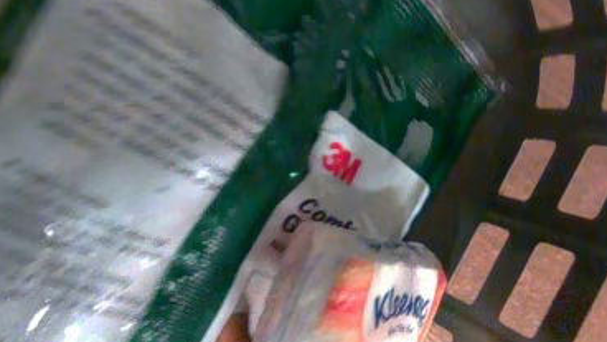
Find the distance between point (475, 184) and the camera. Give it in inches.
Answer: approximately 7.0 in
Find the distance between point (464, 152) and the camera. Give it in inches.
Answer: approximately 7.1 in
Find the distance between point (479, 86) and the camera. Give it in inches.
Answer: approximately 7.0 in
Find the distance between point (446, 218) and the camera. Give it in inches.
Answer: approximately 7.1 in
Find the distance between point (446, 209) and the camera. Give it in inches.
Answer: approximately 7.1 in
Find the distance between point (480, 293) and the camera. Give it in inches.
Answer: approximately 6.5 in
